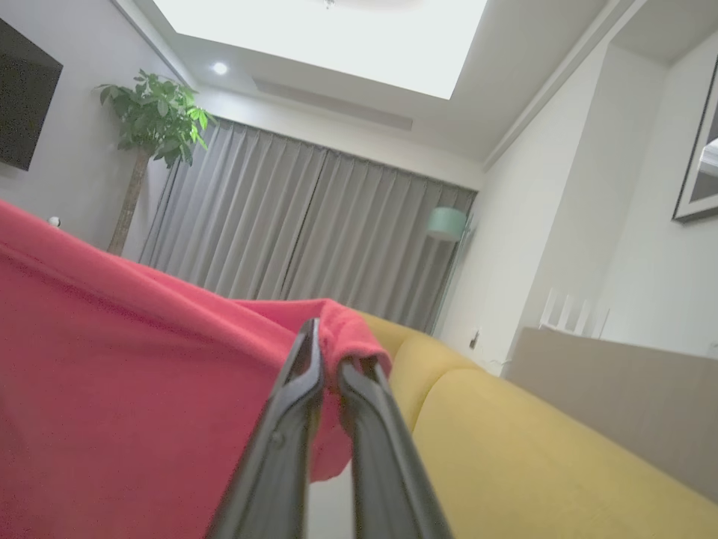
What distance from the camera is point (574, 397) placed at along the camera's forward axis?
3.459 ft

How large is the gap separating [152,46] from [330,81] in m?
1.519

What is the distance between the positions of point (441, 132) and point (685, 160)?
7.137 feet

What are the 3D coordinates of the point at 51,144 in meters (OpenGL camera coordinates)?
(-2.087, 0.860, -2.361)

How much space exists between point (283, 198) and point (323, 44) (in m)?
1.391

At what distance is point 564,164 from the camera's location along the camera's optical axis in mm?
1744

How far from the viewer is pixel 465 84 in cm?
265.8

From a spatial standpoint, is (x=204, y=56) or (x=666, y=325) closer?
(x=666, y=325)

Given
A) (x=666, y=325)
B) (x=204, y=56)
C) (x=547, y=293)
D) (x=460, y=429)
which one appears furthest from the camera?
(x=204, y=56)

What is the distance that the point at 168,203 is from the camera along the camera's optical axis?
370.6 centimetres

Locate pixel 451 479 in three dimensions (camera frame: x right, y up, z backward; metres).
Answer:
(0.205, -0.466, -0.798)

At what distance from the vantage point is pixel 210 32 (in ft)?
9.627

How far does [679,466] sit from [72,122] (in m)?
3.470

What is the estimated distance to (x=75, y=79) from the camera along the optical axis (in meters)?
2.422

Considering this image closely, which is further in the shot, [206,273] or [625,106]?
[206,273]

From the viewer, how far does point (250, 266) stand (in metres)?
3.611

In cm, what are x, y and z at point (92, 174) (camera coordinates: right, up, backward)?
(-208.6, 75.4, -275.9)

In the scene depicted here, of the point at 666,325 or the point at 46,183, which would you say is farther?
the point at 46,183

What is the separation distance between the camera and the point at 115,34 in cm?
265.7

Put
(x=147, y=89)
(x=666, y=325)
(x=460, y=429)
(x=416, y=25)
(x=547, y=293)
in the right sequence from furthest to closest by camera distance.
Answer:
(x=147, y=89), (x=416, y=25), (x=547, y=293), (x=666, y=325), (x=460, y=429)

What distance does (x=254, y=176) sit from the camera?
370.8 centimetres

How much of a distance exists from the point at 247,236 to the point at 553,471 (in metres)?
3.464

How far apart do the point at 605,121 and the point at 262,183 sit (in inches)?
112.69
